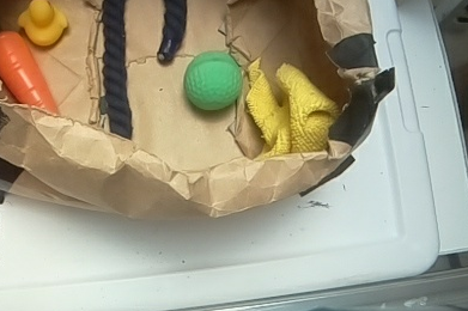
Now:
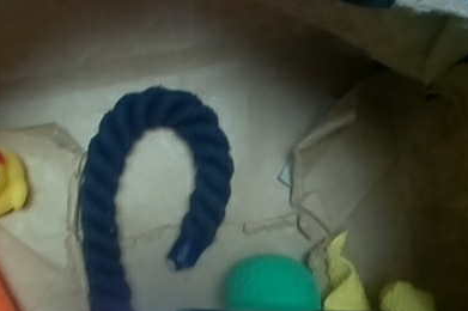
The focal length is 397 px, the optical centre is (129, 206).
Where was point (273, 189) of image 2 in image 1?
[215, 36]
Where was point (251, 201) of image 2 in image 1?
[197, 40]
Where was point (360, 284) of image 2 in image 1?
[265, 84]
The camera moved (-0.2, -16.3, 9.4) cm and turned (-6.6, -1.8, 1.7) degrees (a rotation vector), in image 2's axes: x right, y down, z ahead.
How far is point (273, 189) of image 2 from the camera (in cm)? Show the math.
In image 1: (215, 36)
Lens distortion: small
Corrected for the turn = (215, 36) rotated by (6.6, 1.8, -1.7) degrees = (228, -26)
Shift in y = -26 − 189 = -215 px
Pixels from centre = -26 − 206 = -232 px
Depth = (focal length × move down − pixels from centre × move ahead) ÷ shift = (397 × (-16.3) − (-232) × 9.4) ÷ (-215) = (-6471.1 − (-2180.8)) ÷ (-215) = -4290.3 ÷ (-215) = 20.0 cm
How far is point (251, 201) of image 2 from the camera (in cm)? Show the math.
In image 1: (197, 40)
Lens distortion: small
Corrected for the turn = (197, 40) rotated by (6.6, 1.8, -1.7) degrees = (208, -20)
Shift in y = -20 − 201 = -221 px
Pixels from centre = -20 − 206 = -226 px
Depth = (focal length × move down − pixels from centre × move ahead) ÷ shift = (397 × (-16.3) − (-226) × 9.4) ÷ (-221) = (-6471.1 − (-2124.4)) ÷ (-221) = -4346.7 ÷ (-221) = 19.7 cm
